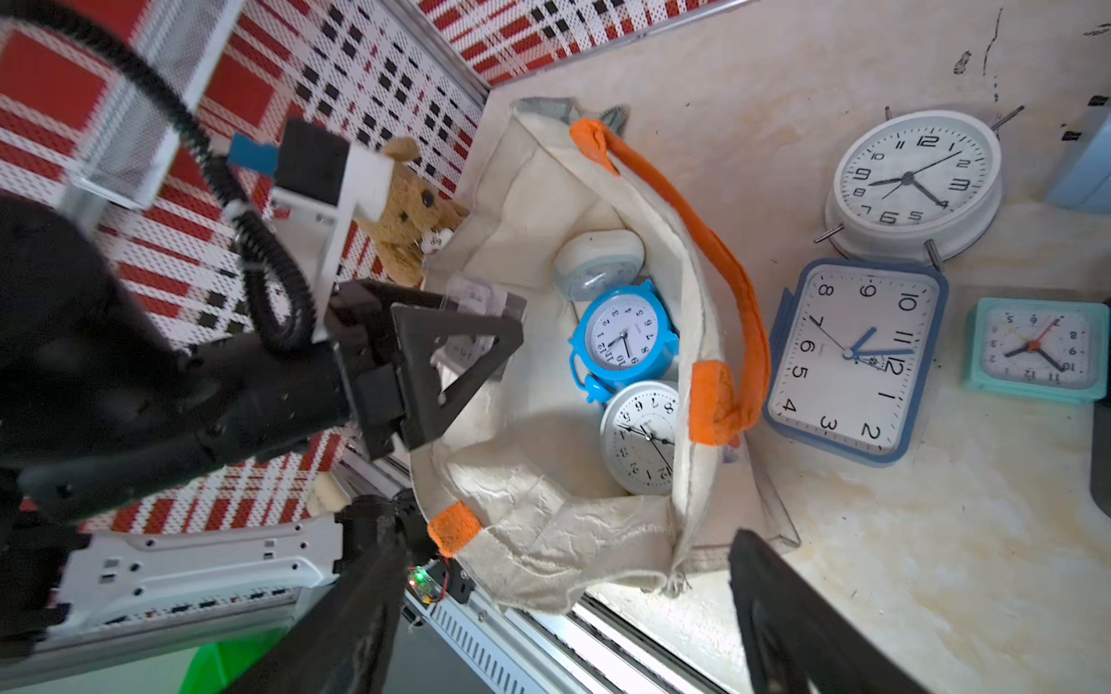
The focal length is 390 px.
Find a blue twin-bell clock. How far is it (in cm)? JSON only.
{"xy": [624, 339], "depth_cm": 43.3}
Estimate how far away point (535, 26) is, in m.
0.67
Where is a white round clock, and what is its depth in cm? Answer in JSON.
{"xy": [643, 434], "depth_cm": 37.9}
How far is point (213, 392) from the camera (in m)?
0.17
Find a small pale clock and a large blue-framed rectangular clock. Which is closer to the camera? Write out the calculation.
Small pale clock: pixel (599, 265), depth ≈ 42.1 cm
Large blue-framed rectangular clock: pixel (854, 360), depth ≈ 31.6 cm
Comparison: 31.6 < 42.1
Closer to the camera: large blue-framed rectangular clock
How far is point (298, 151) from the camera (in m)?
0.17
